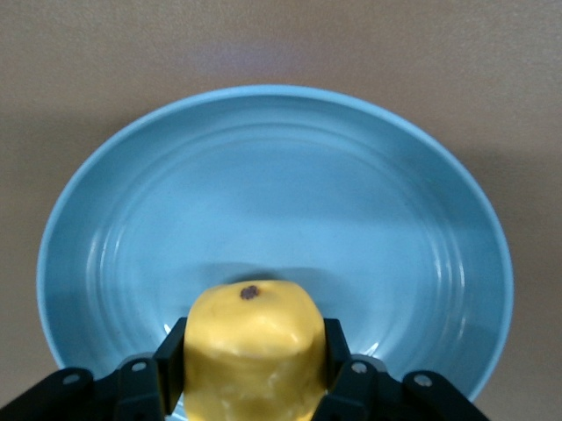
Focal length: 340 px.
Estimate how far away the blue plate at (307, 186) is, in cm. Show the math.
True span ≈ 18.1 cm
Opposite edges: (47, 222), (507, 249)
Span in pixels = sqrt((507 - 47)^2 + (249 - 222)^2) = 461 px
Distance = focal length * true span / span in pixels = 340 * 18.1 / 461 = 13.3 cm
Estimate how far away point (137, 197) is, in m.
0.14
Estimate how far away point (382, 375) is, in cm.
11.6
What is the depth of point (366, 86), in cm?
13.6
